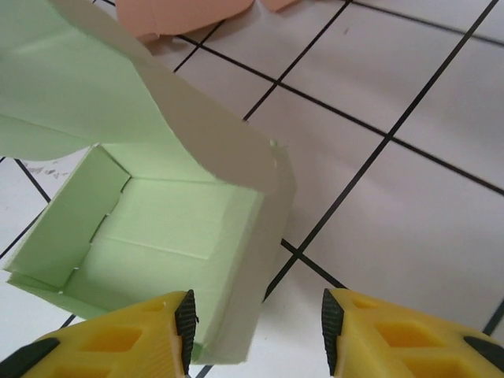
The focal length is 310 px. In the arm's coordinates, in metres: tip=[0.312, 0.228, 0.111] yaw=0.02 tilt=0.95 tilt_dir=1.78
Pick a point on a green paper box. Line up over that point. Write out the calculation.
Green paper box: at (176, 202)
Where the gripper would land: (302, 326)
Offset right in the image: about -0.076 m
Offset up in the image: about 0.080 m
Image right, in the arm's axes = (cos(yaw), sin(yaw)) = (cos(0.02), sin(0.02)) = (1.000, 0.020)
Image up, in the arm's axes = (-sin(yaw), cos(yaw)) = (-0.020, 1.000)
Move = offset right * image right + offset up * image up = -0.076 * (1.000, 0.020) + 0.080 * (-0.020, 1.000) = (-0.078, 0.078) m
Target = tip + move = (0.312, 0.228) + (-0.078, 0.078) = (0.234, 0.306) m
Distance to move = sqrt((-0.078)^2 + 0.078^2) = 0.110 m
Lined up before the move (within 0.02 m)? 0.110 >= 0.02, so no
